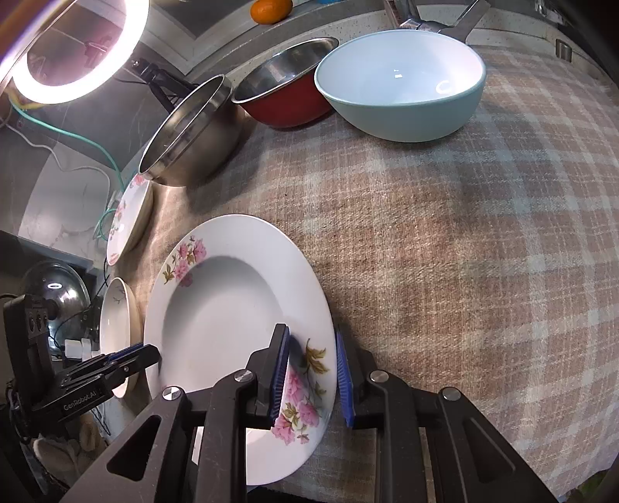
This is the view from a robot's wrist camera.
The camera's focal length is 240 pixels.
does the spot at pixel <258, 105> sit further than 8.7 inches away from the lens
Answer yes or no.
=> No
does the pale blue bowl seen at <402, 85> sit further than 3 inches away from the lens
Answer yes or no.
=> Yes
does the spot at pixel <359, 309> sit further than 4 inches away from the lens
Answer yes or no.
=> Yes
does the spot at pixel <439, 353> sit further than 3 inches away from the lens
Answer yes or no.
=> Yes
